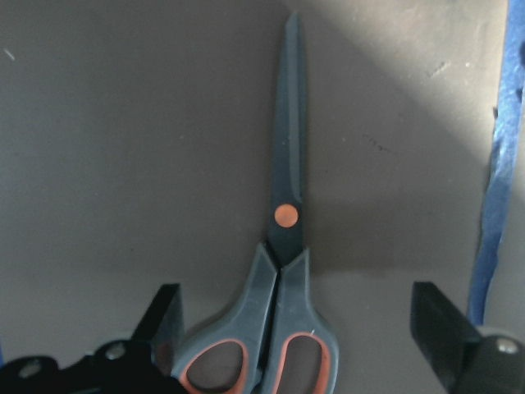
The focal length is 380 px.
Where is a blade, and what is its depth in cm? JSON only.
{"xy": [285, 240], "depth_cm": 16.6}
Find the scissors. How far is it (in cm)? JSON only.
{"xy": [272, 313], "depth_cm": 17.4}
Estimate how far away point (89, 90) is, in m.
0.16
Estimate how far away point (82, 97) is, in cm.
16.0
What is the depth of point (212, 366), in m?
0.19
